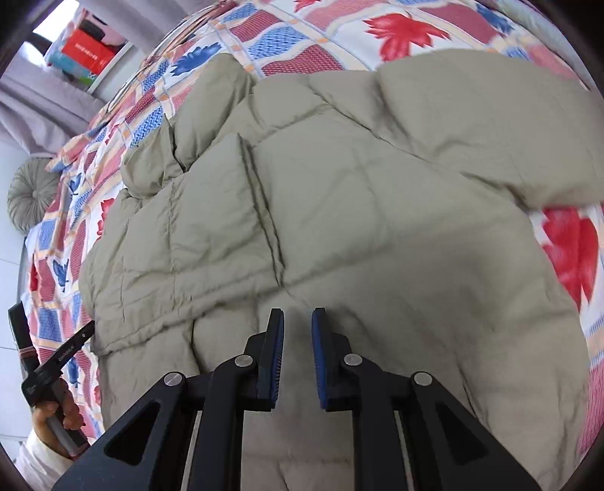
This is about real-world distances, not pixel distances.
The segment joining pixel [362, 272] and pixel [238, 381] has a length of 9 centimetres.
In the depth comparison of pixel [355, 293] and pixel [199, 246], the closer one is pixel [355, 293].
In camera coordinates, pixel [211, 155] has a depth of 18 centimetres.
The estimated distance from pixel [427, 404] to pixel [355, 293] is 8 centimetres.
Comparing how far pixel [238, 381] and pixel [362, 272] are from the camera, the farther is pixel [362, 272].
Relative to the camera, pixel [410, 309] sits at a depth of 11 centimetres.
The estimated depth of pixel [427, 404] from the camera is 5 centimetres.
